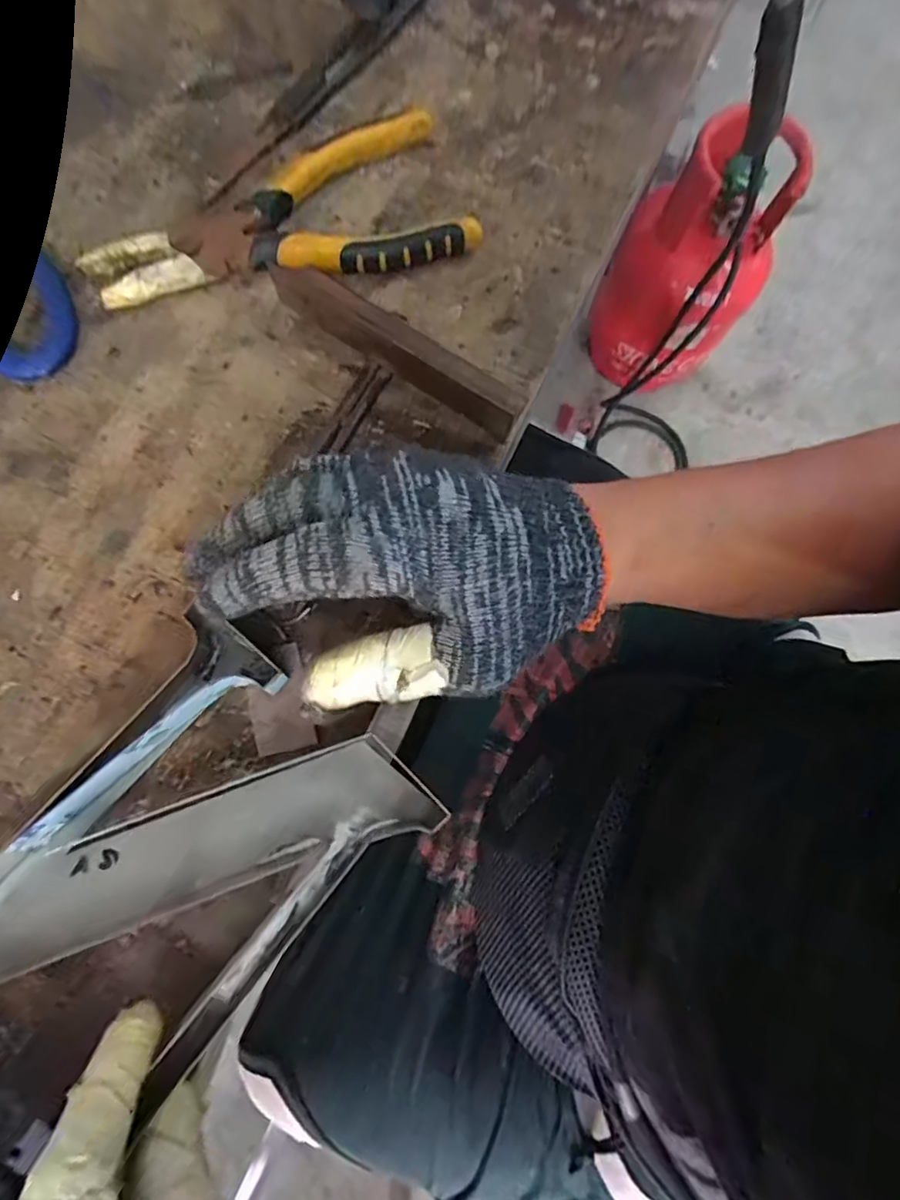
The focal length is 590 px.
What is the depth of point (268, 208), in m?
0.281
